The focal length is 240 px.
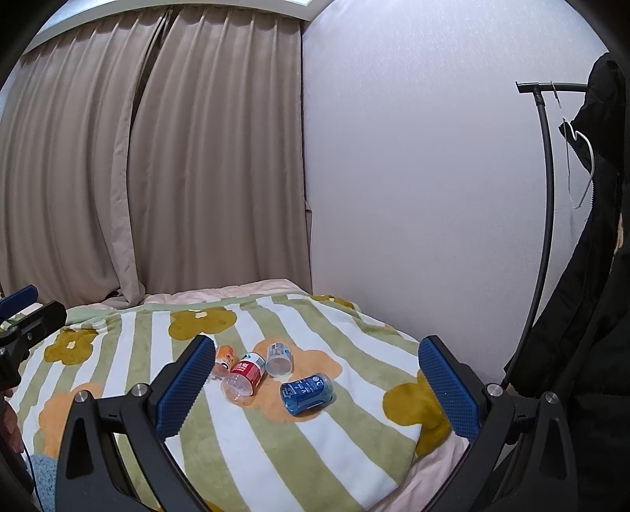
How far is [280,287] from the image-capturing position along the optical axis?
1.09 metres

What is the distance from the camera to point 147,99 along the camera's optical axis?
0.69 meters

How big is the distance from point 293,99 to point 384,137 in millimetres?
646

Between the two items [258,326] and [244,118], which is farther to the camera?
[244,118]

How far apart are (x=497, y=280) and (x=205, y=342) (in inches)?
25.22

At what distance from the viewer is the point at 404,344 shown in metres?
0.57

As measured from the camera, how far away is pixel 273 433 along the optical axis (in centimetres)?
33.6

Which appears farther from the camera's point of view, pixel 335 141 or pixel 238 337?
pixel 335 141

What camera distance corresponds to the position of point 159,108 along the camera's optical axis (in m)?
0.76

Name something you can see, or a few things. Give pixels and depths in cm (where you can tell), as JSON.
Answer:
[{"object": "red-labelled cup", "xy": [243, 376], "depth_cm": 42.3}, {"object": "orange cup", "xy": [225, 358], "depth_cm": 48.6}, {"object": "blue cup", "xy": [307, 394], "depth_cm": 37.5}, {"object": "white-labelled cup", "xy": [279, 358], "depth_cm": 49.1}, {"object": "dark coat", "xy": [583, 315]}, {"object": "black coat rack", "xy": [550, 197]}]

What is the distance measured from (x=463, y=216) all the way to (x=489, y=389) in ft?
2.00

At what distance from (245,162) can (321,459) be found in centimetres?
112.3

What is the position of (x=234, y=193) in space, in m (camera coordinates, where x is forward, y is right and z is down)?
(1.021, -0.367, -0.343)

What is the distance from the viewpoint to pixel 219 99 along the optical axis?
34.48 inches

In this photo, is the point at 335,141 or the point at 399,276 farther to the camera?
the point at 335,141

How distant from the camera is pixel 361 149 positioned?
0.81 meters

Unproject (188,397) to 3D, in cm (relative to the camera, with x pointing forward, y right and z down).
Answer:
(8.0, -5.2, 5.4)

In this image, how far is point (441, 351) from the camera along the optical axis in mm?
95
